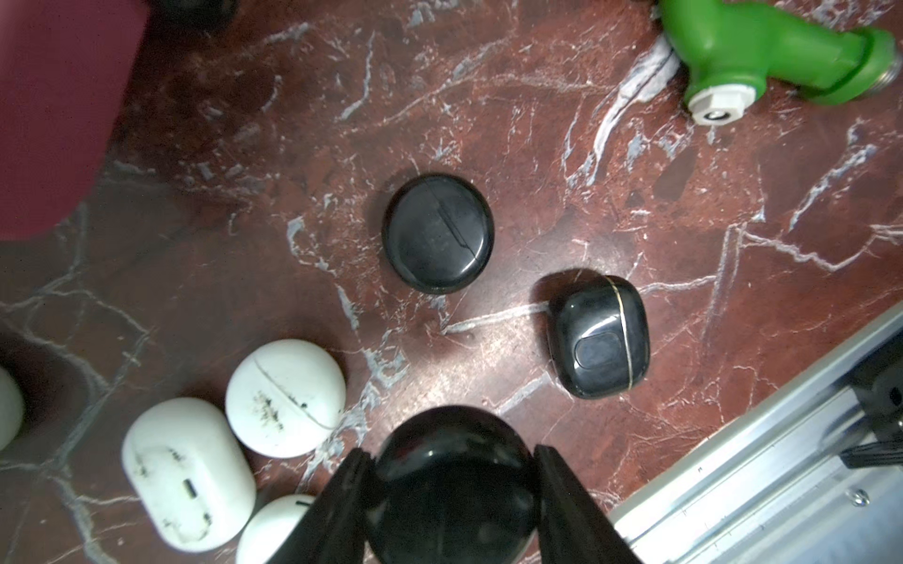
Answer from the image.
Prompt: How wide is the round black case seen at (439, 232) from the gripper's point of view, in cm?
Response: Approximately 4.7 cm

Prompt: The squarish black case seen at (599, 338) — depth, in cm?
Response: Approximately 14.1 cm

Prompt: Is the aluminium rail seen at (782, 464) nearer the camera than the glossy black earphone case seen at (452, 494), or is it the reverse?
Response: The glossy black earphone case

